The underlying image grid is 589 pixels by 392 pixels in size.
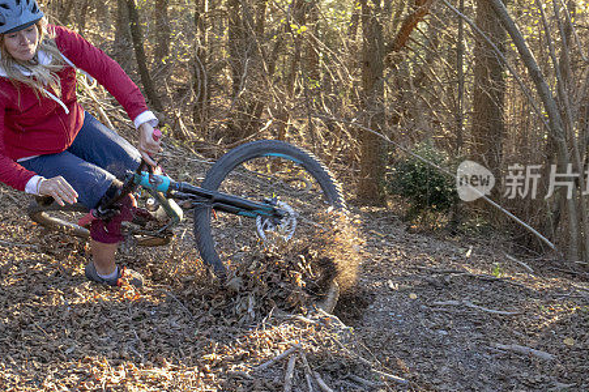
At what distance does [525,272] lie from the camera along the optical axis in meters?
6.36

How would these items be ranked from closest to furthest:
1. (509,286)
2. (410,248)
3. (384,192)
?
(509,286), (410,248), (384,192)

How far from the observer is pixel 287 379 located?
3.47 meters

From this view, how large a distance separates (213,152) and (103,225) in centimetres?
407

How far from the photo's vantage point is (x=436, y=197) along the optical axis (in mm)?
8002

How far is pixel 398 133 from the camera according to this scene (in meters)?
9.75

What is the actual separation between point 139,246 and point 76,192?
2.43 ft

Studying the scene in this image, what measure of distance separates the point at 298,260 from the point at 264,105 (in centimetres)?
550

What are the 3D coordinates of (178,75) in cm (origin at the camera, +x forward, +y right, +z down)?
(1079, -149, -154)

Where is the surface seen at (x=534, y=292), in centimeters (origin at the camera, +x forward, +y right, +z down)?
(528, 144, 58)

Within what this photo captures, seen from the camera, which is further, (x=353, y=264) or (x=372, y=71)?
(x=372, y=71)

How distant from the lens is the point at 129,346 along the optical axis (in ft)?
12.0

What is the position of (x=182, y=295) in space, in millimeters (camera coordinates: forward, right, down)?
(4185, -554, 493)

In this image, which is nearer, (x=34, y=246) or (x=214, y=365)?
(x=214, y=365)

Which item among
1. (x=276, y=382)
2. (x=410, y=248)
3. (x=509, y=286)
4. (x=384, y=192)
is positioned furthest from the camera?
(x=384, y=192)

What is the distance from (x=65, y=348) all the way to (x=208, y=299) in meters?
0.79

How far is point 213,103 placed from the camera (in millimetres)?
10008

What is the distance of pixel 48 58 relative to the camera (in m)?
3.90

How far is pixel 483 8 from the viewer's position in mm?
8648

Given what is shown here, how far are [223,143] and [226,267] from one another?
17.4ft

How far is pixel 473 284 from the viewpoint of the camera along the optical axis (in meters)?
5.29

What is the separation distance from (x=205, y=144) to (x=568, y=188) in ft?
11.2
